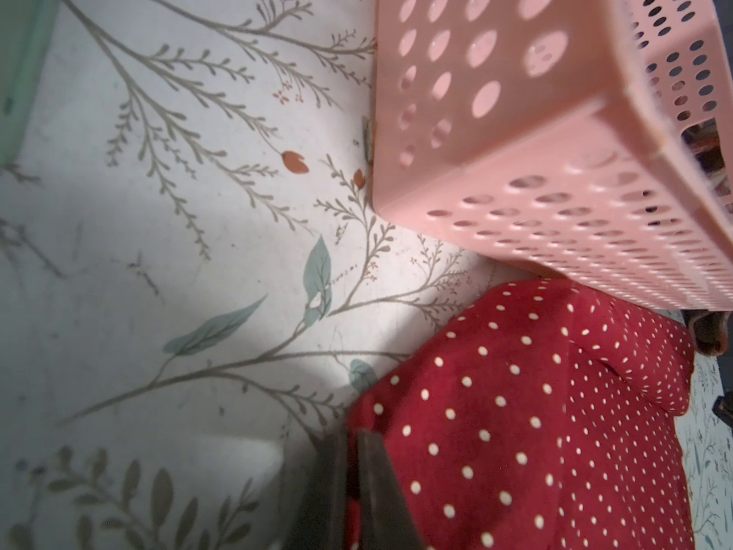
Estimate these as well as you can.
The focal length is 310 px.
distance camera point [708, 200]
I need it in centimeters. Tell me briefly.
Maybe 8.4 cm.

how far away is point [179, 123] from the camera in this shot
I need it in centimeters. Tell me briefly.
Roughly 8.4 cm from the viewpoint.

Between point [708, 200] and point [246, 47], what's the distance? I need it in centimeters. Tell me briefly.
Straight line: 13.8 cm.

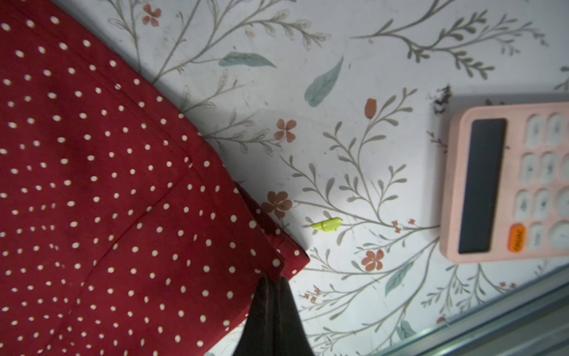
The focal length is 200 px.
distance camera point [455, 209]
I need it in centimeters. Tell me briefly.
Maybe 11.8 cm.

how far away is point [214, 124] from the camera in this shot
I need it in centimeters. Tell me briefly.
Roughly 13.2 cm from the viewpoint.

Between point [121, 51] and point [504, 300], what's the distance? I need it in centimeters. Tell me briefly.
Straight line: 31.3 cm.

